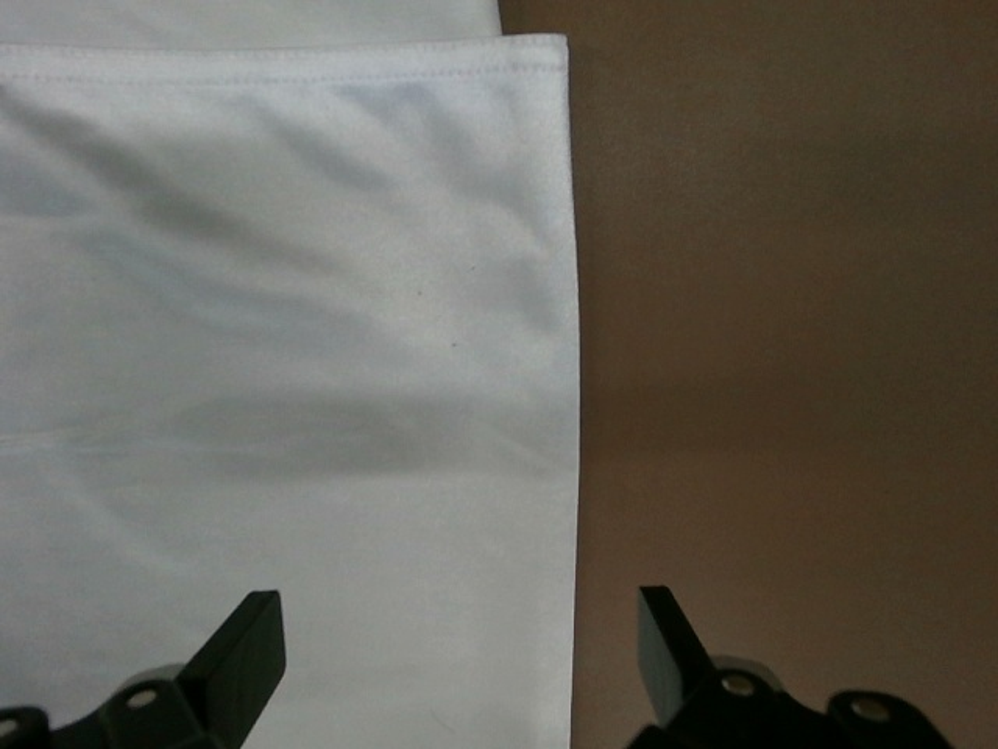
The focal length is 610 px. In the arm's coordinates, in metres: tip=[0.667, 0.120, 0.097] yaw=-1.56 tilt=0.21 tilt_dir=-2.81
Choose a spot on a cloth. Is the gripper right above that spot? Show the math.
Cloth: at (289, 315)
Going straight down, the gripper lands at: (458, 447)
Gap right in the picture ~ -0.062 m
Gap up in the picture ~ 0.059 m
Picture right, in the arm's axes = (cos(yaw), sin(yaw)) = (cos(-1.56), sin(-1.56)) = (0.011, -1.000)
Picture up, in the arm's axes = (-sin(yaw), cos(yaw)) = (1.000, 0.011)
Move = gap right * picture right + gap up * picture up = -0.062 * (0.011, -1.000) + 0.059 * (1.000, 0.011) = (0.058, 0.063) m
Goal = tip + move = (0.667, 0.120) + (0.058, 0.063) = (0.725, 0.183) m
Length of the move = sqrt(0.058**2 + 0.063**2) = 0.086 m
Lined up (within 0.02 m)? 0.086 >= 0.02, so no
